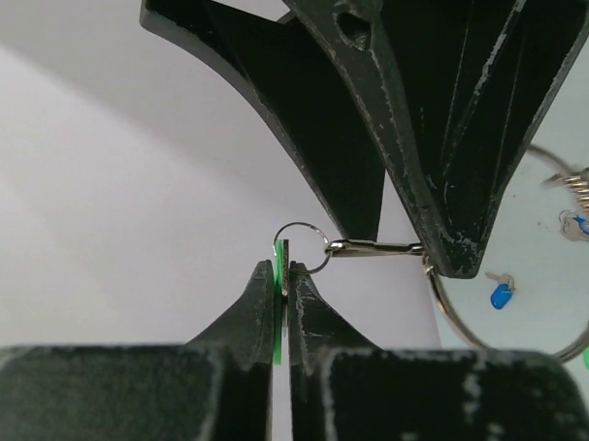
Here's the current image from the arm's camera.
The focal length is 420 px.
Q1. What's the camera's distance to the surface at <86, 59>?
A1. 67.7 centimetres

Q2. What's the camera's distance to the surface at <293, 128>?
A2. 15.3 centimetres

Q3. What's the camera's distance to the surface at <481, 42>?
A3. 10.7 centimetres

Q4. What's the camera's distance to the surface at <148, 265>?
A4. 65.7 centimetres

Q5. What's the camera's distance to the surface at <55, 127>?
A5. 65.3 centimetres

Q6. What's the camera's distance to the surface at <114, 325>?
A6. 63.4 centimetres

